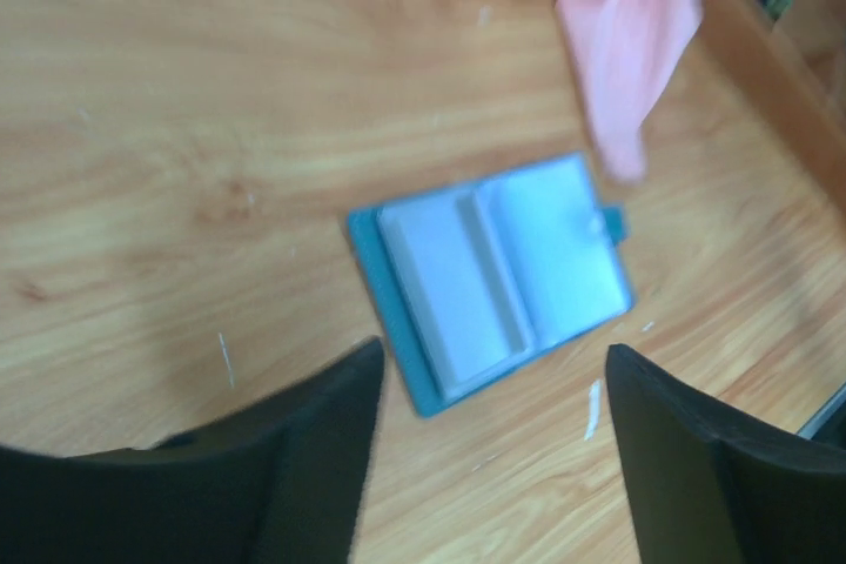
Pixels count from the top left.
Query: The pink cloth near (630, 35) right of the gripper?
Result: yes
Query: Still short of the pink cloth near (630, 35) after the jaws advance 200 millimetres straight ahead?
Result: yes
